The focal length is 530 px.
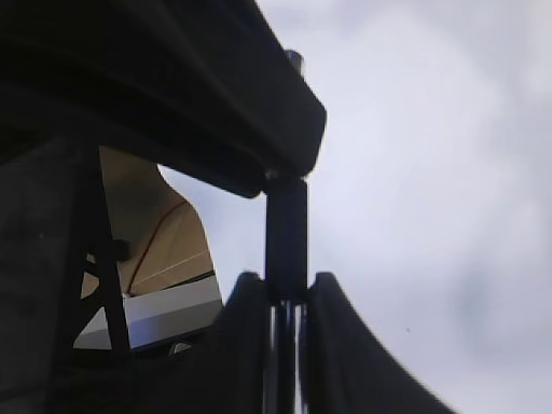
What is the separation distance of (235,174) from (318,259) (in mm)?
245

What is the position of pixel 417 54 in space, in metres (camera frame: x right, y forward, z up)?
(0.091, 0.333, 0.098)

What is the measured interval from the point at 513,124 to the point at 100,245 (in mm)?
346

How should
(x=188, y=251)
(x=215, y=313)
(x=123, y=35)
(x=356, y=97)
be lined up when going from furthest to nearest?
(x=188, y=251)
(x=215, y=313)
(x=356, y=97)
(x=123, y=35)

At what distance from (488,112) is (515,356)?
0.443 feet

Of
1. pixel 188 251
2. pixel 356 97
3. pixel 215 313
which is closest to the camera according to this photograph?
pixel 356 97

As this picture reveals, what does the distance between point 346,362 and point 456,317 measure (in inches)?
9.23

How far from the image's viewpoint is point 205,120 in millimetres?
91

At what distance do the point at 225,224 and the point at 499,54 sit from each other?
8.26 inches

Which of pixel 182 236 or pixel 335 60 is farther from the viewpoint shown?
pixel 182 236

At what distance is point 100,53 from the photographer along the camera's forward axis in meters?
0.079

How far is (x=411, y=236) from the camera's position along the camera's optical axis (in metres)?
0.315

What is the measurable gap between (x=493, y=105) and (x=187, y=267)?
1.071 meters

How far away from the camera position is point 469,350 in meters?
0.290

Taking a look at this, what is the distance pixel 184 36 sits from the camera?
0.079m

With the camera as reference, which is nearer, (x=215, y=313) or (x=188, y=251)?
(x=215, y=313)

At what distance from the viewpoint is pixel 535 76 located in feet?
0.974

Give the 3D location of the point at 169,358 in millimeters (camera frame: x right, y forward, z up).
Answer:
(-122, 624, -173)

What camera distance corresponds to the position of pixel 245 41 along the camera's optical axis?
89 mm

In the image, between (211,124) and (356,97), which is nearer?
(211,124)

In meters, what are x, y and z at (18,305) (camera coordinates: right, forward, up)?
(-0.229, 0.488, -0.088)

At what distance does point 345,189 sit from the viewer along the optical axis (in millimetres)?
340

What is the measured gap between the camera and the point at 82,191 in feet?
1.441
